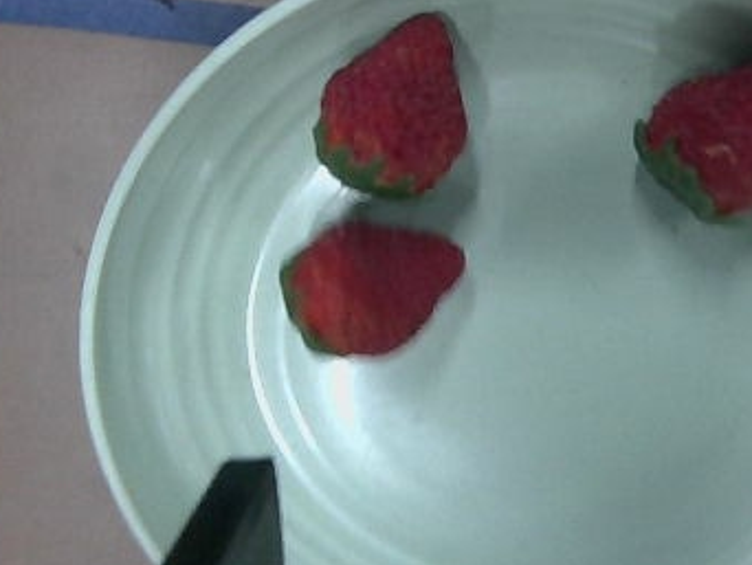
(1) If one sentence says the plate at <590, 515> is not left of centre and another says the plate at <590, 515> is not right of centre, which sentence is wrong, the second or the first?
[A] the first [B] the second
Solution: B
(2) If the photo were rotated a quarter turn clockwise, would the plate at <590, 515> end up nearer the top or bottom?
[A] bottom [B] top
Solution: A
